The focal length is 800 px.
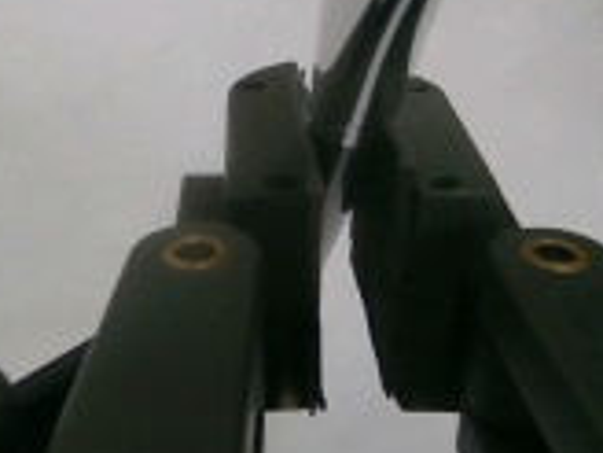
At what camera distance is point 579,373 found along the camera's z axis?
0.212 ft

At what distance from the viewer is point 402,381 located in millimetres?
94

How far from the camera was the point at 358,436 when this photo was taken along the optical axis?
0.641 ft

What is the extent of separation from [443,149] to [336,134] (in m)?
0.01

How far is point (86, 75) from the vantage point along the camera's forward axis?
216 mm

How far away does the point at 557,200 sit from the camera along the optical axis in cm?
23.7

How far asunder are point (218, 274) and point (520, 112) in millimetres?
190

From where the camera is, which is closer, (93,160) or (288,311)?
(288,311)

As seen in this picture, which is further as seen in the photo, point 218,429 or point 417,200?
point 417,200

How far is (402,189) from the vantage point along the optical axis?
0.302ft

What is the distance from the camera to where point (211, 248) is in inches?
3.24

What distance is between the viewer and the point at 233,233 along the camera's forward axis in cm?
8.3

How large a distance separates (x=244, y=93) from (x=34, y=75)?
122 mm

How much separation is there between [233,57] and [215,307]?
167 millimetres

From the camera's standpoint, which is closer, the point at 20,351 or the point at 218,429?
the point at 218,429

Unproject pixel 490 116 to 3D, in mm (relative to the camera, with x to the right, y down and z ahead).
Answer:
(57, -34, 243)

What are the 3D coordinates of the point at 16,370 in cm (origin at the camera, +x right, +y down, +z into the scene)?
(-6.5, 3.3, 18.1)
